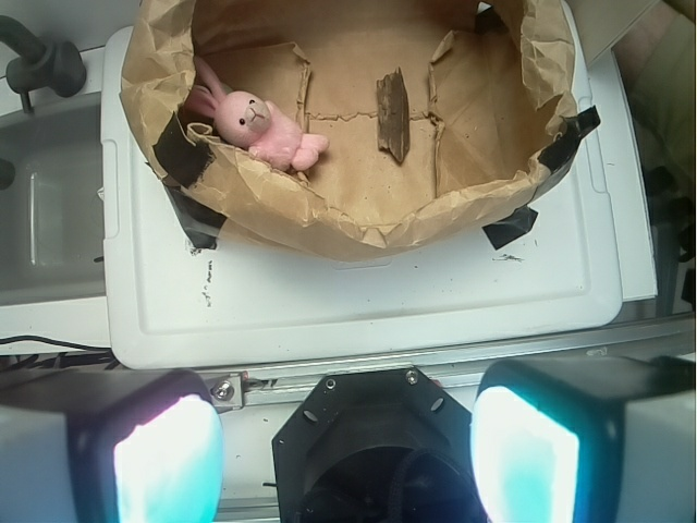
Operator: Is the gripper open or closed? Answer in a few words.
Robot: It is open.
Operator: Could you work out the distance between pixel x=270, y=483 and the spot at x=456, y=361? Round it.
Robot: 18 centimeters
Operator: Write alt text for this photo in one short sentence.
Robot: A robot gripper faces an open brown paper bag holding a pink toy bunny and a piece of wood.
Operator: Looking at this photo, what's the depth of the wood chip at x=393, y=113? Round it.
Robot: 28 centimeters
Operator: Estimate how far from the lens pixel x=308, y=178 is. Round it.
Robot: 29 centimeters
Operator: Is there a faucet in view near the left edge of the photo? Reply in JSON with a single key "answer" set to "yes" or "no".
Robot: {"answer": "yes"}
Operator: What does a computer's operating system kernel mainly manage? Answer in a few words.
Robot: Hardware resources and running processes
